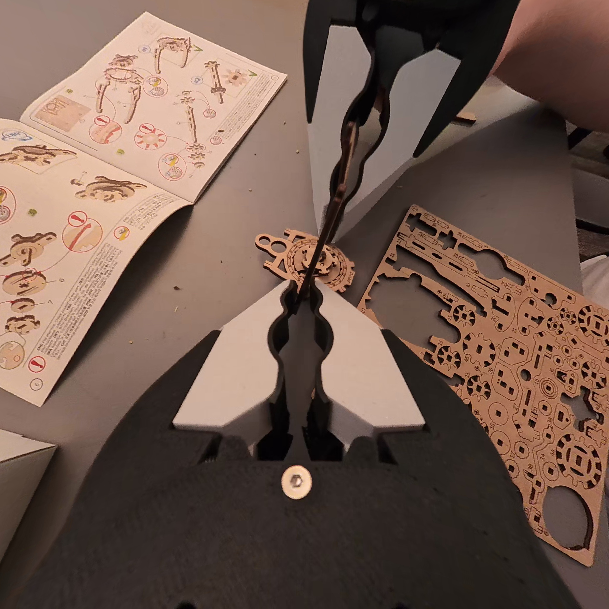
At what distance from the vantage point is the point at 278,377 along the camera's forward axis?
3.02 inches

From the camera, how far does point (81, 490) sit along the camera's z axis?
5.3cm

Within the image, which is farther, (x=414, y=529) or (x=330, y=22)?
(x=330, y=22)

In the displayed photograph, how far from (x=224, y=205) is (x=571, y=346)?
10.46 inches

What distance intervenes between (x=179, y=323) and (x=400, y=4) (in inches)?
7.62

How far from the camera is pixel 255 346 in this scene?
8.8 centimetres

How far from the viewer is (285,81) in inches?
8.97

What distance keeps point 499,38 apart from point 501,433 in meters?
0.204

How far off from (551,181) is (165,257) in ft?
1.070

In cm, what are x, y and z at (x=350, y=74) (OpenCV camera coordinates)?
(2.3, -11.6, 12.9)

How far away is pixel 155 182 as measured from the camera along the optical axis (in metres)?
0.183

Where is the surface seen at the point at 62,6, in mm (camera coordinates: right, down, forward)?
(-212, -261, 223)

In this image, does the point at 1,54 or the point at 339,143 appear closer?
the point at 339,143

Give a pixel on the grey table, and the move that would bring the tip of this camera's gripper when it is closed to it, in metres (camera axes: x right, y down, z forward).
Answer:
[211,296], offset (-0.060, 0.009, 0.013)

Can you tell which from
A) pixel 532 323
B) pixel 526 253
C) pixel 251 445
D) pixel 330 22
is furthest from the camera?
pixel 526 253

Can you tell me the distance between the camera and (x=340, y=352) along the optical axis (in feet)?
0.281

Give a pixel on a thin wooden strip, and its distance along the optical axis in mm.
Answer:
(343, 171), 142 mm

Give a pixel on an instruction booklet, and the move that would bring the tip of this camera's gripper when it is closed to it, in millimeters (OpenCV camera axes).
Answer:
[108, 184], offset (-126, -63, 13)

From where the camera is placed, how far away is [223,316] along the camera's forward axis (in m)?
0.162

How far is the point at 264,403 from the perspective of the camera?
6.9cm
